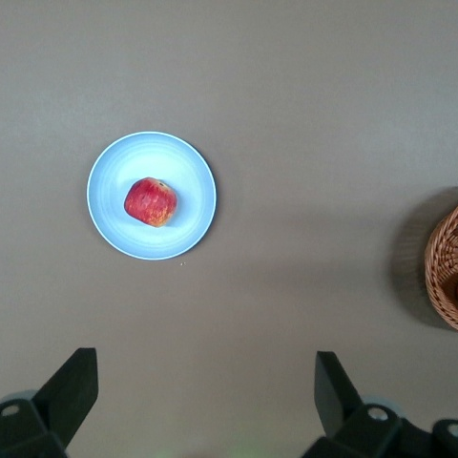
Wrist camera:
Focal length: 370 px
Query: Suppose the robot's fingers can barely span the apple. Would they span the blue plate at (141, 155)?
Result: No.
Query: From one position equally far from both, which of the apple or the blue plate at (141, 155) would only fit entirely in the frame at a wider zoom?
Result: The blue plate.
